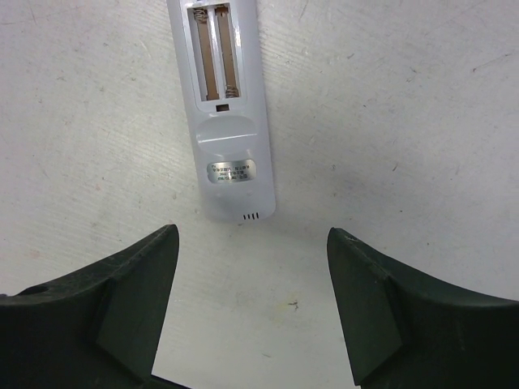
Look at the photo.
Give the 3D coordinates of the remote control relative to the camera origin, in centimetres, with the axis convention x right, y down, z forward.
[-1.6, -3.8, 17.2]
From the gripper camera's point of view, where exactly is the silver label? Please answer with x, y, z in centimetres using the axes x right, y down, z forward.
[-1.5, -1.2, 17.7]
